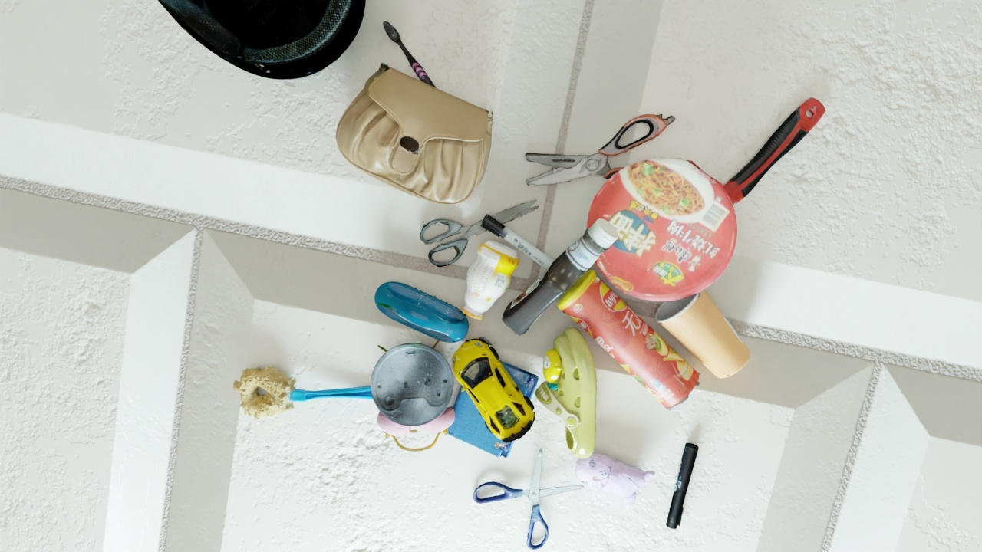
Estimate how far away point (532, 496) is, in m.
1.046
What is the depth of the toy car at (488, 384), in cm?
98.9
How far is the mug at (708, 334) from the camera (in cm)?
97.3
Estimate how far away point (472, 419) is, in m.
1.009
